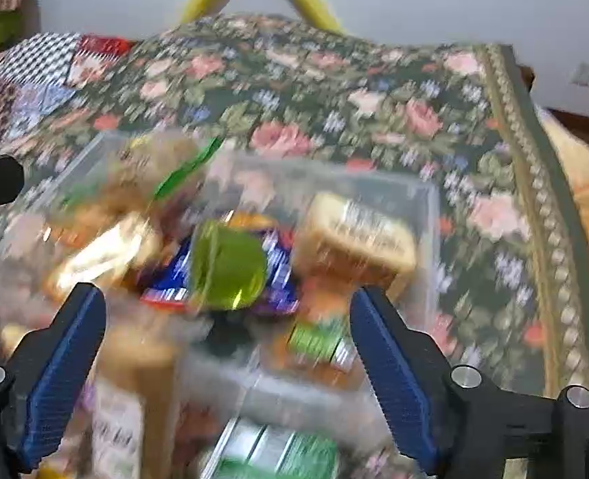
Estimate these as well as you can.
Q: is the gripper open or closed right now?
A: it's open
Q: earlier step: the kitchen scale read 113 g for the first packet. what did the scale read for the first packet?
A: 113 g
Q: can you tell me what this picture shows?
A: a dark two-fingered gripper is over a clear plastic bin of colorful packaged items sitting on a dark green floral cloth.
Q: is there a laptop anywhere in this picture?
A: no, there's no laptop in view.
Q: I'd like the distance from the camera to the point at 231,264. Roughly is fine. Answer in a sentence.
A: The camera sees the point at 231,264 at a depth of 221 mm.
